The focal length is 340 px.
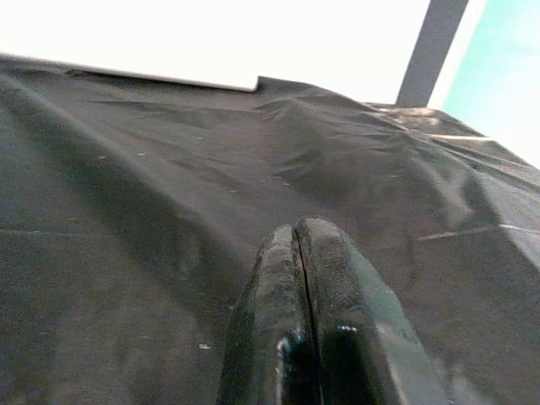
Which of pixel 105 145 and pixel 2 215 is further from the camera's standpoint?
pixel 105 145

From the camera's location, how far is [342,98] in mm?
447

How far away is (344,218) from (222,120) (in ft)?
0.71

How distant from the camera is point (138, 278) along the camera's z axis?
0.519ft

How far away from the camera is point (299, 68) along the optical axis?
603 millimetres

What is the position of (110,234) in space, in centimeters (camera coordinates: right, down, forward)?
(-8.3, 1.9, 17.8)

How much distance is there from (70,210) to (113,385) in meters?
0.11

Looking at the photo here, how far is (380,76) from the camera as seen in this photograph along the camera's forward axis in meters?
0.65

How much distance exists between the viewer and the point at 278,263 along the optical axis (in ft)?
0.24

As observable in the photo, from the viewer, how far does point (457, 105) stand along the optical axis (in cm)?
71.1

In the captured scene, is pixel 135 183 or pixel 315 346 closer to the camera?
pixel 315 346

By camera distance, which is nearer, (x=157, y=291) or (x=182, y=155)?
(x=157, y=291)

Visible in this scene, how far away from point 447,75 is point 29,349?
2.511 ft

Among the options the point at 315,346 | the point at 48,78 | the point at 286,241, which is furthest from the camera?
the point at 48,78

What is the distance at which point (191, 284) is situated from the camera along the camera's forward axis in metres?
0.16

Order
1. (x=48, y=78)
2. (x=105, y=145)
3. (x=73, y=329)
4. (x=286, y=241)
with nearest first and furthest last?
1. (x=286, y=241)
2. (x=73, y=329)
3. (x=105, y=145)
4. (x=48, y=78)

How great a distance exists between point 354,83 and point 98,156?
0.52 metres

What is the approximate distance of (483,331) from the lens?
0.17 meters

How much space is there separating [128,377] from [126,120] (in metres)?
0.27

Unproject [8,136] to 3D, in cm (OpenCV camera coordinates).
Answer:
(-19.3, -4.5, 25.1)

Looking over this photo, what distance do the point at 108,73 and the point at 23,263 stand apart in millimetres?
399

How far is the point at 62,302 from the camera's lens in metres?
0.14

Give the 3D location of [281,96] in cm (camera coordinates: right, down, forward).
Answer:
(1.5, -13.8, 47.0)
